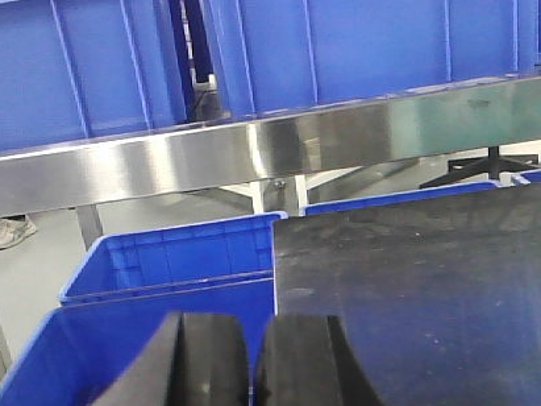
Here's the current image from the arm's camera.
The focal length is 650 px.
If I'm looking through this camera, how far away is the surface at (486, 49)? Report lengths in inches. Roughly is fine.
26 inches
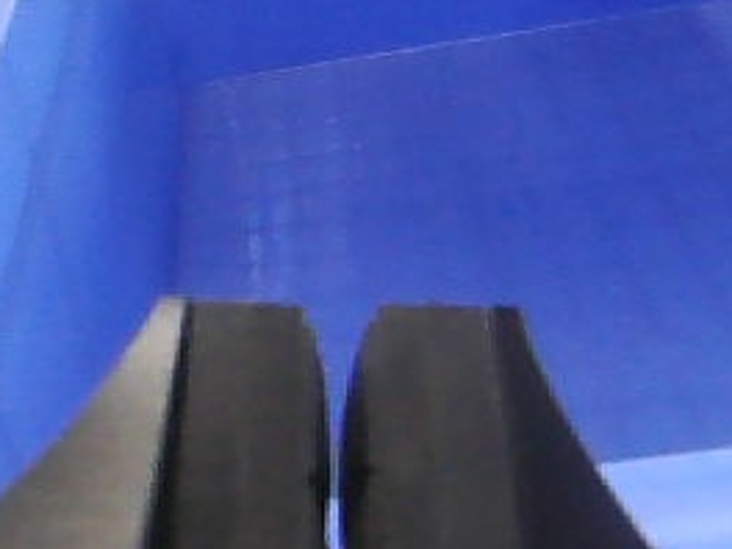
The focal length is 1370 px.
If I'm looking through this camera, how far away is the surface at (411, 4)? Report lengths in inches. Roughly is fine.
22 inches
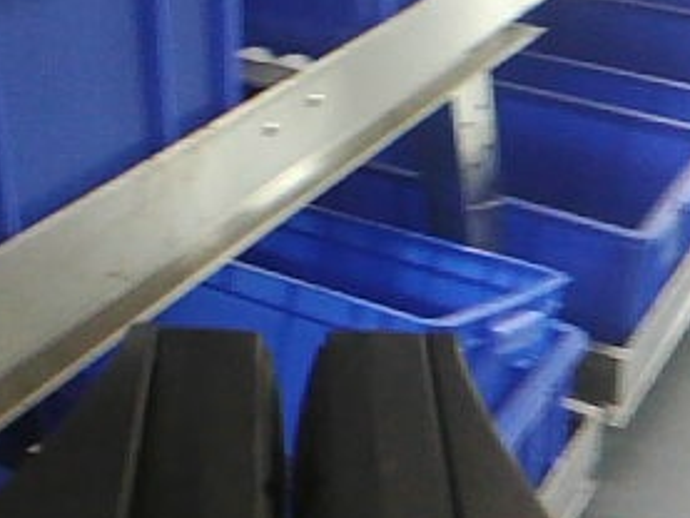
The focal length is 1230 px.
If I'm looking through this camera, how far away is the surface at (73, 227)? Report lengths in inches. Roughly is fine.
26 inches
